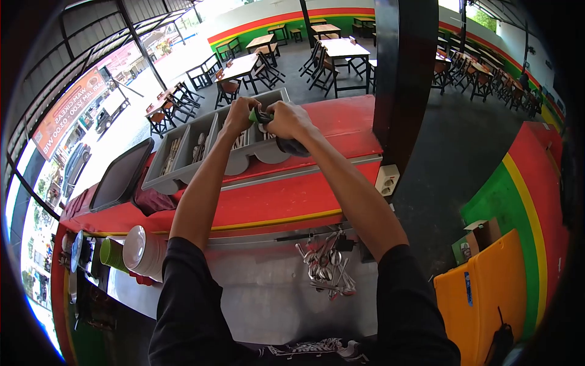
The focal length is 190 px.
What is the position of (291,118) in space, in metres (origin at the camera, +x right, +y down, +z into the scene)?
(0.001, -0.124, 0.345)

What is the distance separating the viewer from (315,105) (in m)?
0.621

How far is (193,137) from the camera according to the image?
0.567 meters

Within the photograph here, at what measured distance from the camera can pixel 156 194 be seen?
527 mm

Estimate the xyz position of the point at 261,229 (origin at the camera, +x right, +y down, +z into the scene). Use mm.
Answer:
(-123, 192, 761)

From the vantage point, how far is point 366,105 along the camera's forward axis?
0.558m

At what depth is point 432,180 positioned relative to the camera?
1495mm

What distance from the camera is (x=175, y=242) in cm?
23.9

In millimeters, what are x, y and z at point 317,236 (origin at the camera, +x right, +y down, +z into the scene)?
(113, 221, 755)

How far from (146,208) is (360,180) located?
0.747 meters

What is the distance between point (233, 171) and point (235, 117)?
0.147 meters

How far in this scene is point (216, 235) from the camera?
31.91 inches

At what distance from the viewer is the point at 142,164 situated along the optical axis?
635mm

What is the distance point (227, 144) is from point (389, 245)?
0.338m

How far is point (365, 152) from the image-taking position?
455mm
